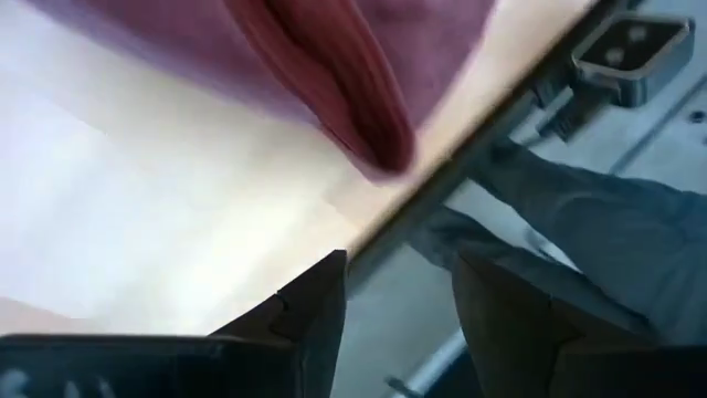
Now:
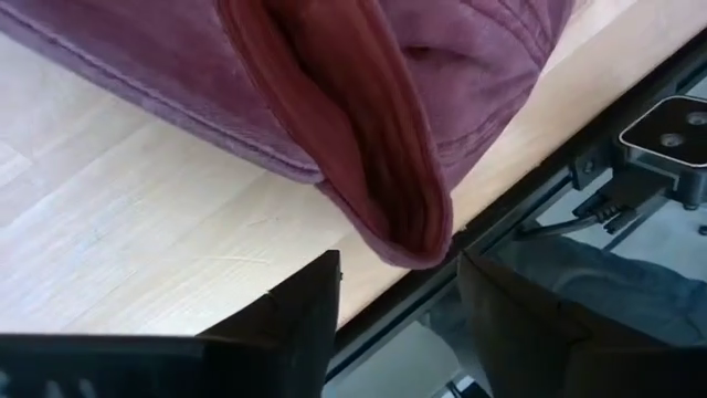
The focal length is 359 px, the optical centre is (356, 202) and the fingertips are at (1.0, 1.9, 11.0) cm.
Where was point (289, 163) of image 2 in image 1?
[294, 114]
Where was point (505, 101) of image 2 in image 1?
[461, 45]
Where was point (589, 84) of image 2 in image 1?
[545, 15]
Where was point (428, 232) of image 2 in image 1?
[404, 155]
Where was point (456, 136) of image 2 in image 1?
[425, 79]
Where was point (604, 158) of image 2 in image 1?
[561, 79]
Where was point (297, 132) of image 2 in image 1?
[296, 90]
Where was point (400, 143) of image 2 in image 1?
[374, 91]
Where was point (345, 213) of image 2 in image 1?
[339, 148]
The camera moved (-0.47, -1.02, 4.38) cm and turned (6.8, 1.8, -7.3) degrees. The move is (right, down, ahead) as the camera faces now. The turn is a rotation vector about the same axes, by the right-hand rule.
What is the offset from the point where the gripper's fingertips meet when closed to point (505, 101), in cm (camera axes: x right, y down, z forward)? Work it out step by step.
Match in image 1: (461, 45)
Lens distortion: small
With the camera's turn undone = (461, 45) rotated by (-6.8, -1.8, 7.3) degrees = (460, 107)
Disparity in x = 460 - 505 = -45 px
Pixels from centre = 460 - 356 = 104 px
Depth = (focal length * move right - pixels from centre * move ahead) / disparity = (359 * (-0.47) - 104 * 4.38) / (-45) = (-168.73 - 455.52) / (-45) = -624.25 / (-45) = 13.9 cm
Right of the camera = (x - centre x) * depth / focal length = (505 - 356) * 13.9 / 359 = 5.8 cm
Down from the camera = (y - centre y) * depth / focal length = (101 - 202) * 13.9 / 359 = -3.9 cm
Offset = (right, down, depth) - fingertips = (5.8, -3.9, 13.9) - (1.0, 1.9, 11.0) = (4.8, -5.8, 2.9) cm
Is that point where the fingertips would close? no
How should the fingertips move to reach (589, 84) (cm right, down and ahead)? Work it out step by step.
Match in image 1: (545, 15)
Lens distortion: small
With the camera's turn undone = (545, 15) rotated by (-6.8, -1.8, 7.3) degrees = (540, 91)
Disparity in x = 540 - 589 = -49 px
Pixels from centre = 540 - 356 = 184 px
Depth = (focal length * move right - pixels from centre * move ahead) / disparity = (359 * (-0.47) - 184 * 4.38) / (-49) = (-168.73 - 805.92) / (-49) = -974.65 / (-49) = 19.9 cm
Right of the camera: about 13.1 cm
Down from the camera: about -6.6 cm
Offset = (right, down, depth) - fingertips = (13.1, -6.6, 19.9) - (1.0, 1.9, 11.0) = (12.1, -8.5, 8.9) cm
Is that point where the fingertips would close? no
